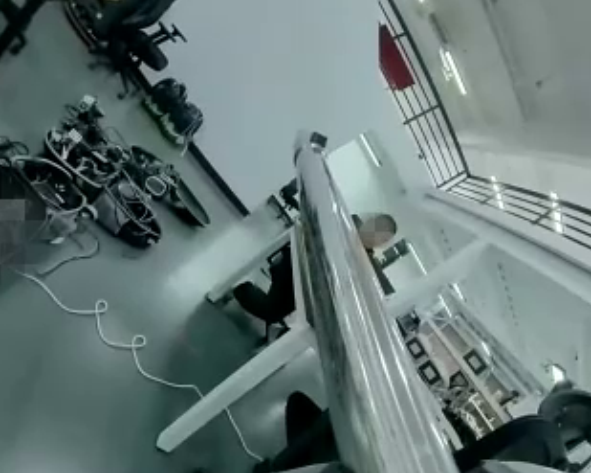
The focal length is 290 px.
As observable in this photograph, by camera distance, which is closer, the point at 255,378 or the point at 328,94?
the point at 255,378

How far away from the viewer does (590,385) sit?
6.497ft

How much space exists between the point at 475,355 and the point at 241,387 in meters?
2.409

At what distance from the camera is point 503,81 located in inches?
213.55

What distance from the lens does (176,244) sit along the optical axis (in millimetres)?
2085

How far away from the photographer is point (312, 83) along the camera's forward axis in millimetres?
3469

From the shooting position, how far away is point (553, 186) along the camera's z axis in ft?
13.840

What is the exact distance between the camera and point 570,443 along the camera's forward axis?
342 mm

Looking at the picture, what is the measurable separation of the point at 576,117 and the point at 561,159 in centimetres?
109.6

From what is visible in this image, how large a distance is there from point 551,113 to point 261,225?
19.378 feet

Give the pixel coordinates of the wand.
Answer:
[354,337]

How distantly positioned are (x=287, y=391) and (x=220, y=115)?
3.001 m

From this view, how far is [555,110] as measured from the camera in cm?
427.2

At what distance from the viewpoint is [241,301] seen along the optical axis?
194.3cm

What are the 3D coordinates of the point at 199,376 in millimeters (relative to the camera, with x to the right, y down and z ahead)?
(-493, 627, 1344)

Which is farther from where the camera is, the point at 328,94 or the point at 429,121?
the point at 429,121

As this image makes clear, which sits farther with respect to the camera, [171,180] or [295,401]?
[171,180]

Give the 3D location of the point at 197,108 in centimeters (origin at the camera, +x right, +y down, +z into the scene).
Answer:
(-108.5, -137.8, 332.5)
